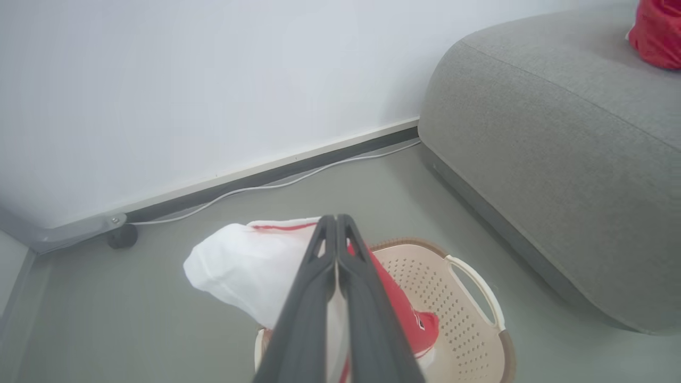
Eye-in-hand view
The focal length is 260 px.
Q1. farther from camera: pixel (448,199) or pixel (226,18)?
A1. Pixel (448,199)

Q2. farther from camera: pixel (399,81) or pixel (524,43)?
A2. Pixel (399,81)

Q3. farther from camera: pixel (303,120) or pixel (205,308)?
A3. Pixel (303,120)

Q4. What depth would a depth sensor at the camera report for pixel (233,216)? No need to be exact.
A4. About 26 inches

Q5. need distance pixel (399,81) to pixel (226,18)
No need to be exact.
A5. About 17 inches

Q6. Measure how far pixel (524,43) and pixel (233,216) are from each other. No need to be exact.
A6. About 28 inches

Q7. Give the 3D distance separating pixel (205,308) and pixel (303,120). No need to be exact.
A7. About 19 inches

